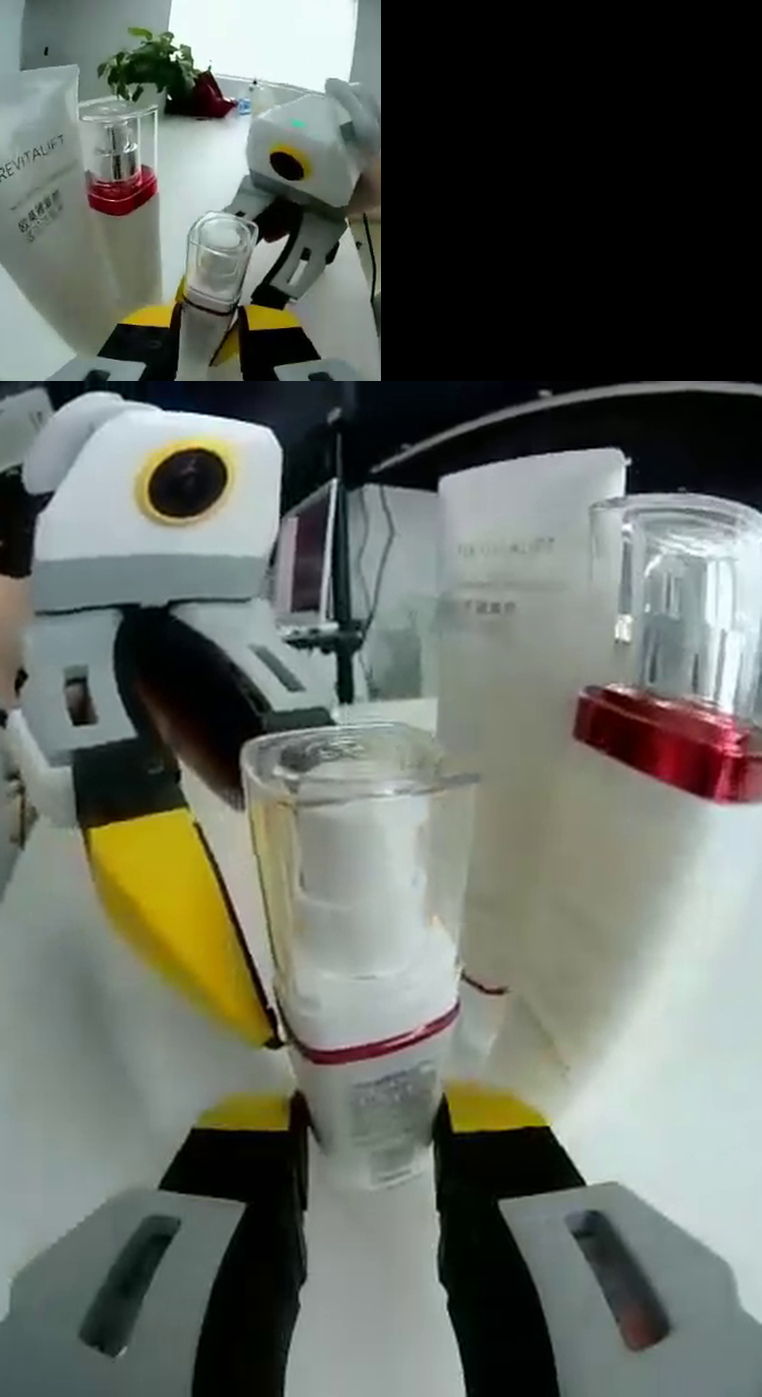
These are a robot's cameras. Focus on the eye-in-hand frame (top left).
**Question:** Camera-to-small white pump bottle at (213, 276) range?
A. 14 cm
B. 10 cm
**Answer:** B.

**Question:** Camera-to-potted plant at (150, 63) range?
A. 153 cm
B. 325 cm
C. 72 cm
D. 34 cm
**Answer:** C.

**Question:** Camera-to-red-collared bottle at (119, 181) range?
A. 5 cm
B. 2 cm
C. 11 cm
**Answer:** C.

